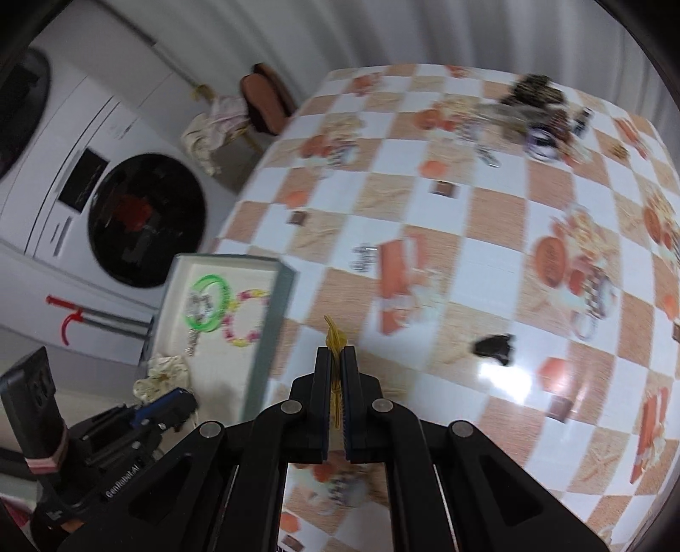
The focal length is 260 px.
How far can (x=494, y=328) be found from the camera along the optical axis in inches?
7.60

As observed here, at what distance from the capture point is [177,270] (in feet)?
1.166

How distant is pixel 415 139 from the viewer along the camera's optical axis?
0.952ft

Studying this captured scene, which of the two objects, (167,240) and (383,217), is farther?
(167,240)

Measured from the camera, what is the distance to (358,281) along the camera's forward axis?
0.856ft

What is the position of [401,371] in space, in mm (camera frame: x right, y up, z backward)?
(60, -72, -216)

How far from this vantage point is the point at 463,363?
196 mm

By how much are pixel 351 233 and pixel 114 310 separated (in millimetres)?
946

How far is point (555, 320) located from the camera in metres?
0.169

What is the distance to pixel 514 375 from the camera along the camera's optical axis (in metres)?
0.173

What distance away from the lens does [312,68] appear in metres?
0.596

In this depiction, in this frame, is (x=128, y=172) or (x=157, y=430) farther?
(x=128, y=172)

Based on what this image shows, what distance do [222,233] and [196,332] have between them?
15.5 cm

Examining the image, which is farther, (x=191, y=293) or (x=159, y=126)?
(x=159, y=126)

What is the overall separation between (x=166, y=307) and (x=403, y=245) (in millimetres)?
346

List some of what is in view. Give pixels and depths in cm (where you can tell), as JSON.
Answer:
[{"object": "tray", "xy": [272, 306], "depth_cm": 26.0}, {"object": "small silver charm", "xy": [364, 257], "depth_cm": 26.7}, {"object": "yellow cord bracelet", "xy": [335, 336]}, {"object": "washing machine", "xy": [145, 221], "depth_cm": 72.4}]

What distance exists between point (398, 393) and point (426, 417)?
33mm

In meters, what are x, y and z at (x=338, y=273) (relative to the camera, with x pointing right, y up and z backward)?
(0.006, 0.017, -0.272)
